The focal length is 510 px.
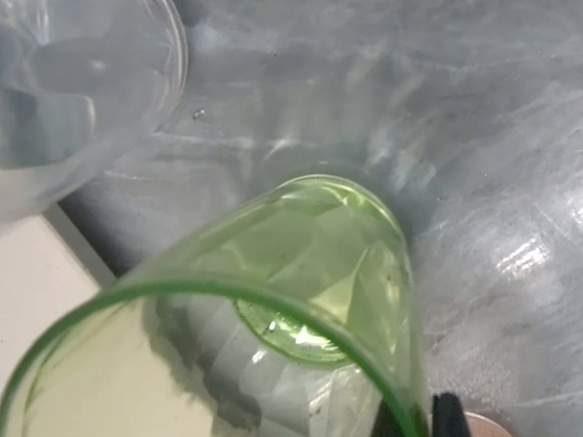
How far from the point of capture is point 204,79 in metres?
0.162

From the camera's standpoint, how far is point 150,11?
0.143 m

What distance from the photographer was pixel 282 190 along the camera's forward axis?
0.538 feet

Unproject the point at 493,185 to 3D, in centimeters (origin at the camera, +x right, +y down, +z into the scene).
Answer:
(5.9, -0.8, 14.3)

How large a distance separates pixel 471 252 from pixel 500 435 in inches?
2.28

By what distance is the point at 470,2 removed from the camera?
0.128m

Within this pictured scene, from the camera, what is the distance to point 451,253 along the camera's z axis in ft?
0.507

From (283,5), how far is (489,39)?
0.059 metres

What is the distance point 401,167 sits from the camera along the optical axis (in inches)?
5.93

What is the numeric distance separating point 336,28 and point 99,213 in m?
0.097

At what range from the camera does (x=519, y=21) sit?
125mm

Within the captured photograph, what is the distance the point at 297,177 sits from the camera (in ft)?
0.533

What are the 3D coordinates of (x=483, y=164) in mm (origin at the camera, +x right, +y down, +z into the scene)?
(56, -14, 142)

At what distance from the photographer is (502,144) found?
138 mm

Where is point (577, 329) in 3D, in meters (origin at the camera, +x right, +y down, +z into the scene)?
(0.088, 0.033, 0.149)
